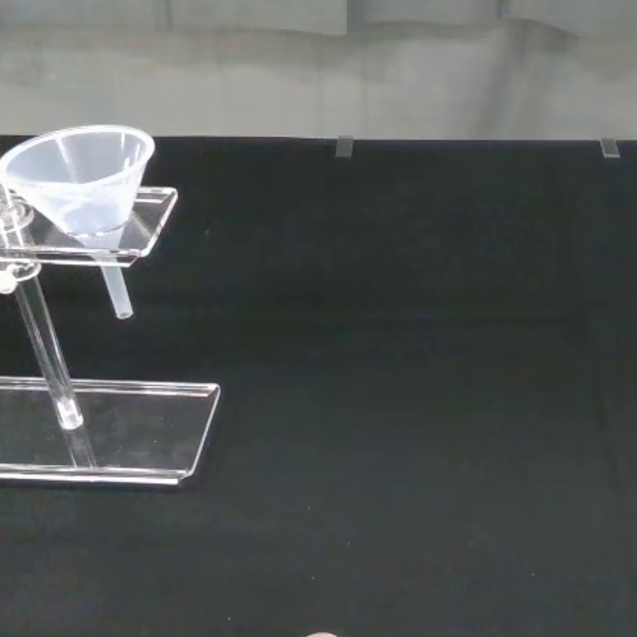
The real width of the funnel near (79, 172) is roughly 7 centimetres.
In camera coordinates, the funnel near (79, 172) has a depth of 57 centimetres.
